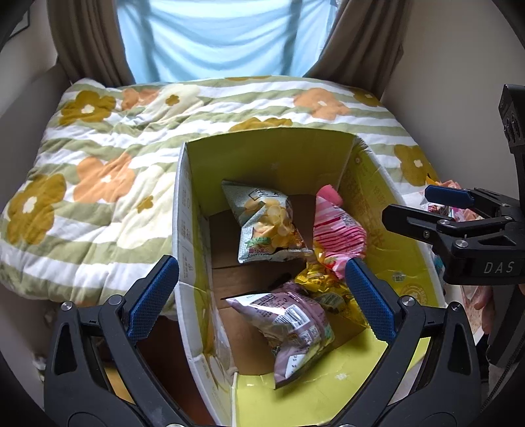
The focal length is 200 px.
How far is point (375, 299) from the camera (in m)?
0.075
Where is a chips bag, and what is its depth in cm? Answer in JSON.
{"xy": [261, 211], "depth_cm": 24.5}
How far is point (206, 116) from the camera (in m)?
0.797
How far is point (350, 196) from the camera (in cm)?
32.1
